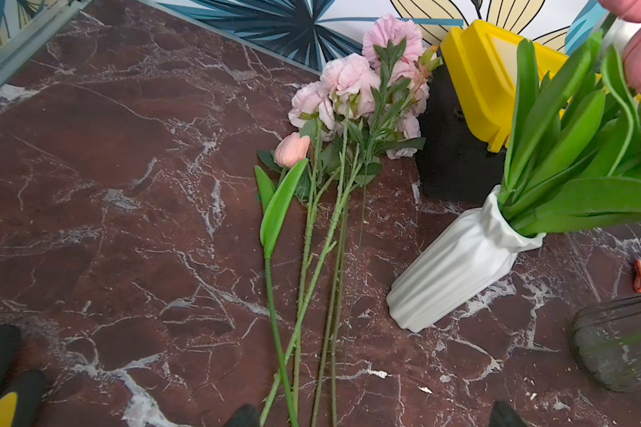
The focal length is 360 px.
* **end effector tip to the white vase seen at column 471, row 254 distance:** 21.6 cm
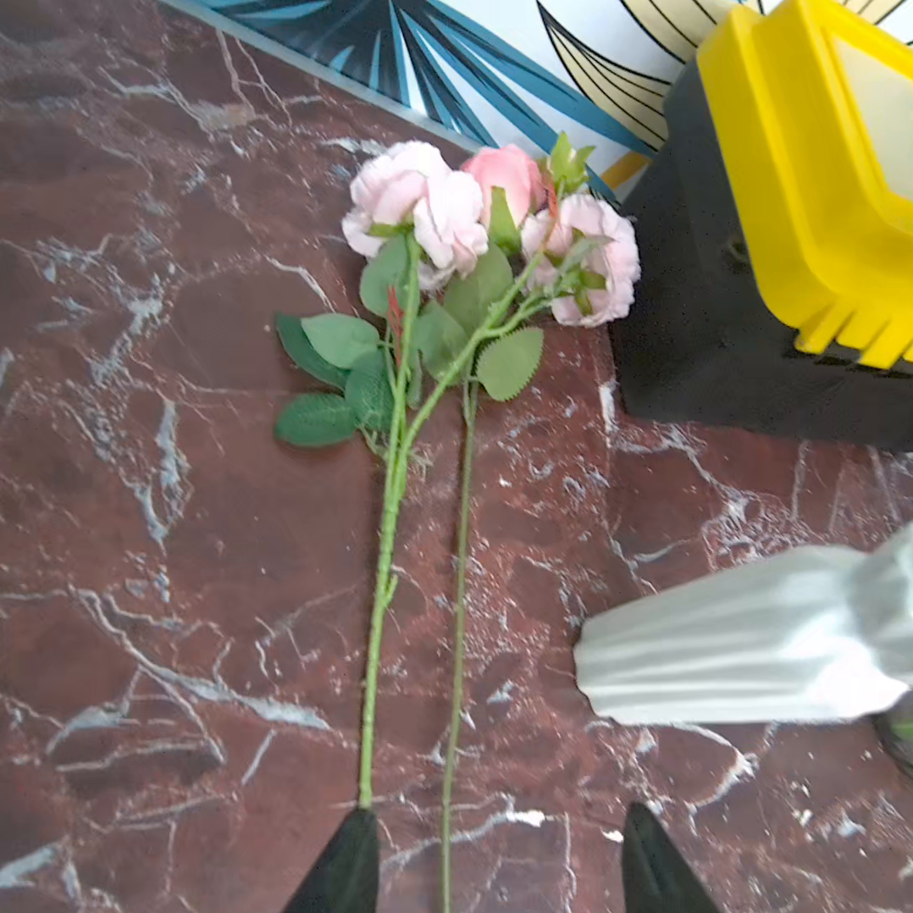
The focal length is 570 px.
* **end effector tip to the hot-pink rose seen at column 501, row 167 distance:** 35.5 cm
